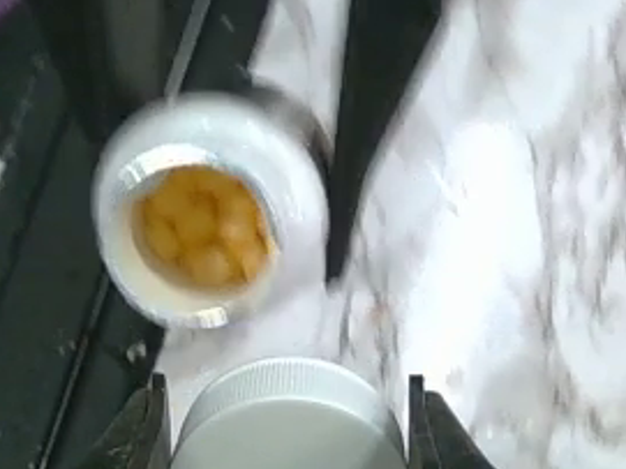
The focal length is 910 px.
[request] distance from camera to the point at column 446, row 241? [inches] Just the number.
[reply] 17
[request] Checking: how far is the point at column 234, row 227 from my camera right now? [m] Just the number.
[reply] 0.17
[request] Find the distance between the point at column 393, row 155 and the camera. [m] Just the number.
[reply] 0.44
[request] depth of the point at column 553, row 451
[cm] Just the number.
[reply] 41
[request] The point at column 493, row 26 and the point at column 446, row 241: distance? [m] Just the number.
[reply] 0.12
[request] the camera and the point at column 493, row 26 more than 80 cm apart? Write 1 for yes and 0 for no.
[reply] 0
